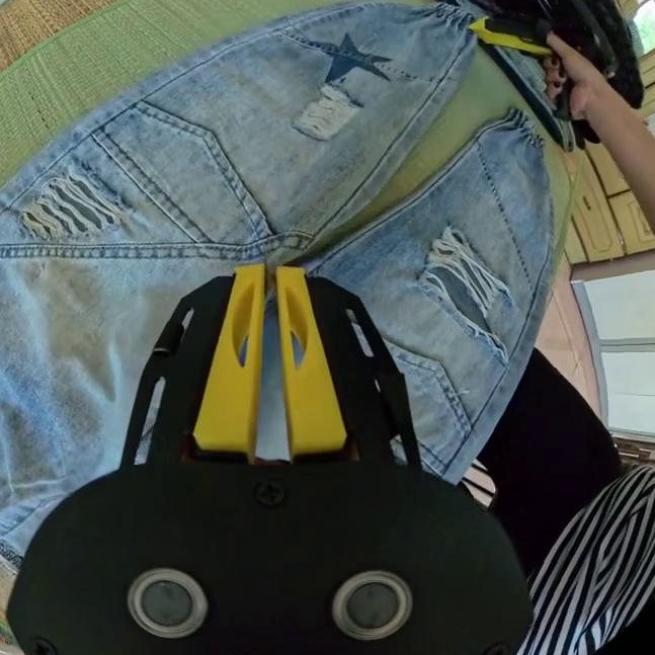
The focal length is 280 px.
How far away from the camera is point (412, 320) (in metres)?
0.239

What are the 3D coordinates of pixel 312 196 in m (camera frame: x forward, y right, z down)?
(0.207, -0.010, -0.101)

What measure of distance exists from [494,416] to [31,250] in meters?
0.436

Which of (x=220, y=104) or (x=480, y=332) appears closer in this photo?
(x=220, y=104)

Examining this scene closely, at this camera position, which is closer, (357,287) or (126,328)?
(126,328)

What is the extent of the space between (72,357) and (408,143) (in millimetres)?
343

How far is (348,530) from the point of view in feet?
0.162

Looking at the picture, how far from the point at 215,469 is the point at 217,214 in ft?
0.588

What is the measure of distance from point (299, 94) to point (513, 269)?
297 millimetres

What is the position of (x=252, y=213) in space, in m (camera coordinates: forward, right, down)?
(0.191, -0.053, -0.083)

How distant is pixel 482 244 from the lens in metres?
0.276

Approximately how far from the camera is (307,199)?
0.205 metres

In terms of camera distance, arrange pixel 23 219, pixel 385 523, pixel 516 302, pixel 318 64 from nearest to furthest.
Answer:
pixel 385 523
pixel 23 219
pixel 318 64
pixel 516 302

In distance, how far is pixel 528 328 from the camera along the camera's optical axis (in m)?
0.297

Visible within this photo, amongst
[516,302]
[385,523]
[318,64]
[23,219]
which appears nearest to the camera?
[385,523]

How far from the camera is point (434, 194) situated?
25.3cm

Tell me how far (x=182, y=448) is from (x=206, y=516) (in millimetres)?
20

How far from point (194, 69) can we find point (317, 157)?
0.480ft

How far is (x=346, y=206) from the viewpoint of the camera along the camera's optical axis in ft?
0.708

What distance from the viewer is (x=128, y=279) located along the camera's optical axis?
0.161 m

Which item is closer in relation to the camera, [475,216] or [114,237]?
[114,237]

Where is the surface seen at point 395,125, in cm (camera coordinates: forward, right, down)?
(23.7, 7.6, -19.6)

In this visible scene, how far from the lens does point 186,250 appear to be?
0.175 m
